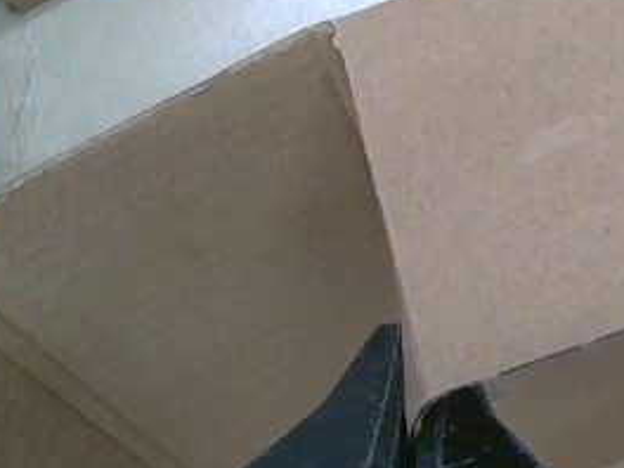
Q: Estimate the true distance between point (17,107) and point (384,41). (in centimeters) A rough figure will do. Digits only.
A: 21
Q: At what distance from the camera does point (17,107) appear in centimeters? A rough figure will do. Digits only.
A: 31
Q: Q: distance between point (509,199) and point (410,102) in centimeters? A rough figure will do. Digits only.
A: 2
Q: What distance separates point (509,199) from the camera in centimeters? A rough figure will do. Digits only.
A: 11
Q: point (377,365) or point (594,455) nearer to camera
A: point (377,365)
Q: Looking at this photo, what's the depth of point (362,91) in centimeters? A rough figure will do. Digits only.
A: 13
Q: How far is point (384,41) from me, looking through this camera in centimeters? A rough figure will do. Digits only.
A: 13
